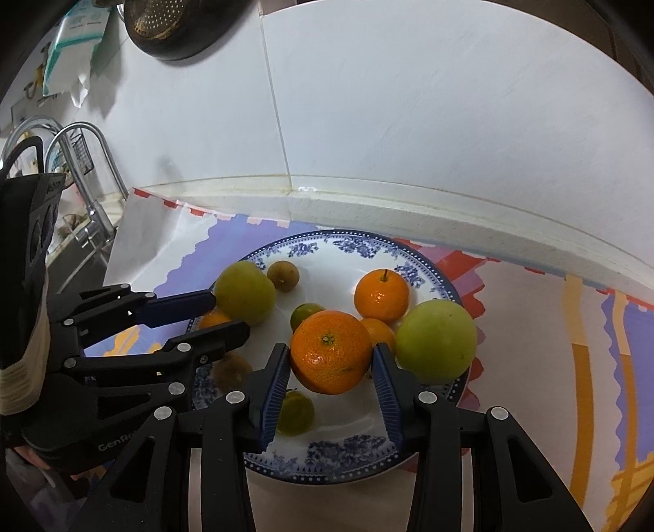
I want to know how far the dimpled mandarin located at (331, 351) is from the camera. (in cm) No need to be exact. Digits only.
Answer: 11
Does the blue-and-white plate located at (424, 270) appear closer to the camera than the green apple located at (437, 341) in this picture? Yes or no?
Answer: No
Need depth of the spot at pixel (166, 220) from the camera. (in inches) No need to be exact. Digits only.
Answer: 12
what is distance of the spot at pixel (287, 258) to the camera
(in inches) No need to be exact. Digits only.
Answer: 9
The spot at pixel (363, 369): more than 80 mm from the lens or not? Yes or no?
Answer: Yes
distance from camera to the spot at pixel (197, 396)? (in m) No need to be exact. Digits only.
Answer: 0.14
